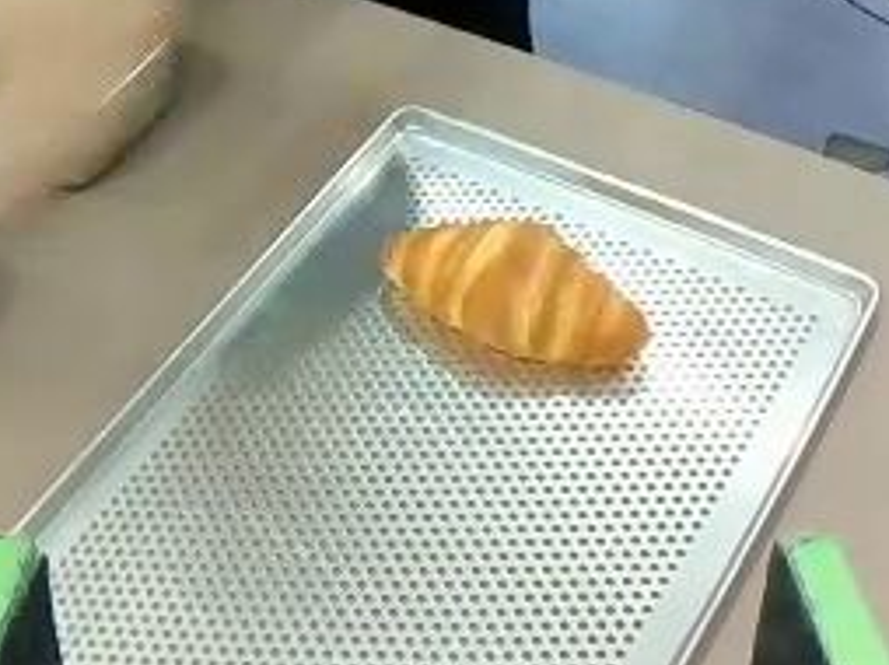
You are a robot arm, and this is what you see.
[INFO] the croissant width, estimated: 6 centimetres
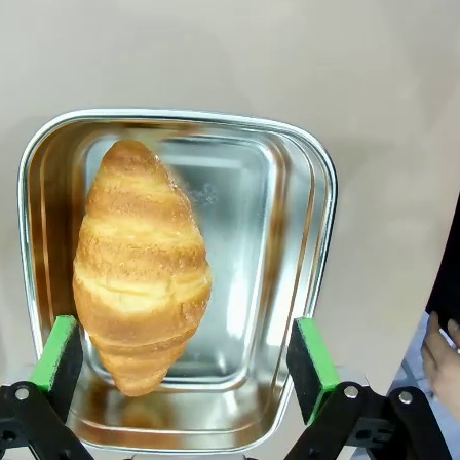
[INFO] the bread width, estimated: 6 centimetres
